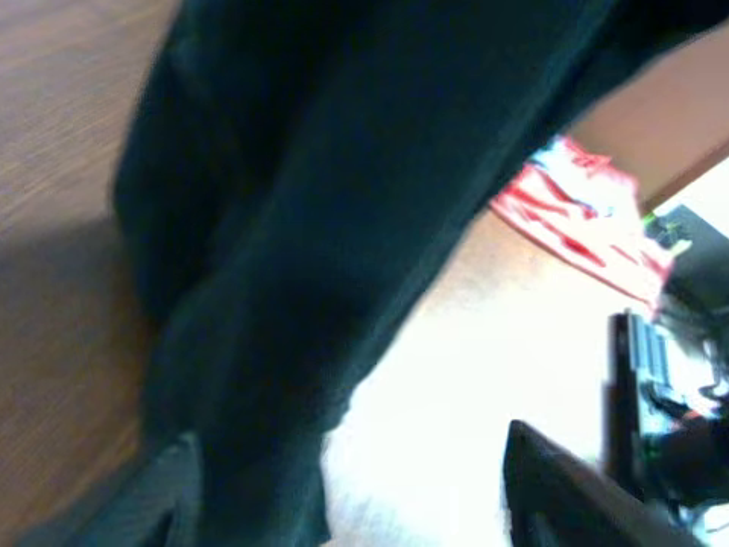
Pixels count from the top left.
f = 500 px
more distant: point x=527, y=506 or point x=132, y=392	point x=132, y=392
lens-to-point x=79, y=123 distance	35.5 cm
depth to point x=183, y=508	8.5 cm
